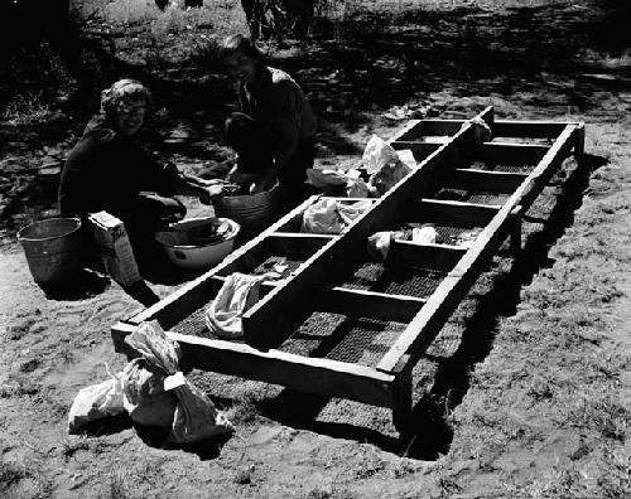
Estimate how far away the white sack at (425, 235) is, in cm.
462.5
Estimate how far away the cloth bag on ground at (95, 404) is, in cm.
335.9
